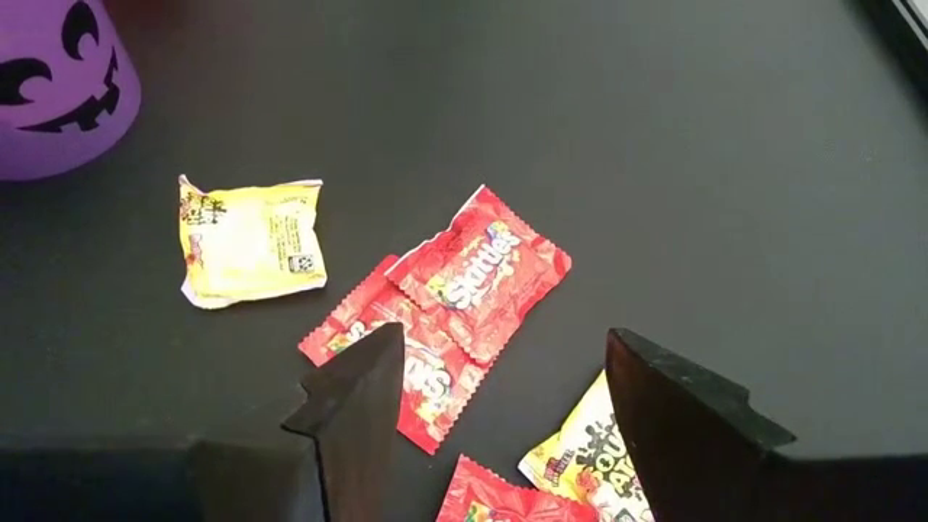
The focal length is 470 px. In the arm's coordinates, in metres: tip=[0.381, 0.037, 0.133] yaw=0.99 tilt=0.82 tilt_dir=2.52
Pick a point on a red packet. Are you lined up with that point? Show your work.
Red packet: at (479, 274)
Spot straight below the gripper: (478, 424)
Error right in the picture ≈ 0.000 m
Error up in the picture ≈ 0.077 m
Picture right, in the arm's axes = (cos(yaw), sin(yaw)) = (cos(0.99), sin(0.99)) = (0.549, 0.836)
Picture up, in the arm's axes = (-sin(yaw), cos(yaw)) = (-0.836, 0.549)
Move = error right * picture right + error up * picture up = 0.000 * (0.549, 0.836) + 0.077 * (-0.836, 0.549) = (-0.064, 0.042) m
New position = tip + move = (0.381, 0.037) + (-0.064, 0.042) = (0.317, 0.079) m
Length of the move = sqrt((-0.064)^2 + 0.042^2) = 0.077 m
Lined up (within 0.02 m)? 0.077 >= 0.02, so no
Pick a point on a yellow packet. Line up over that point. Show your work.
Yellow packet: at (250, 244)
Spot straight below the gripper: (478, 424)
Error right in the picture ≈ -0.120 m
Error up in the picture ≈ 0.085 m
Picture right, in the arm's axes = (cos(yaw), sin(yaw)) = (cos(0.99), sin(0.99)) = (0.549, 0.836)
Picture up, in the arm's axes = (-sin(yaw), cos(yaw)) = (-0.836, 0.549)
Move = error right * picture right + error up * picture up = -0.120 * (0.549, 0.836) + 0.085 * (-0.836, 0.549) = (-0.137, -0.054) m
New position = tip + move = (0.381, 0.037) + (-0.137, -0.054) = (0.244, -0.017) m
Length of the move = sqrt((-0.137)^2 + (-0.054)^2) = 0.147 m
Lined up to begin with (within 0.02 m)? 0.147 >= 0.02, so no
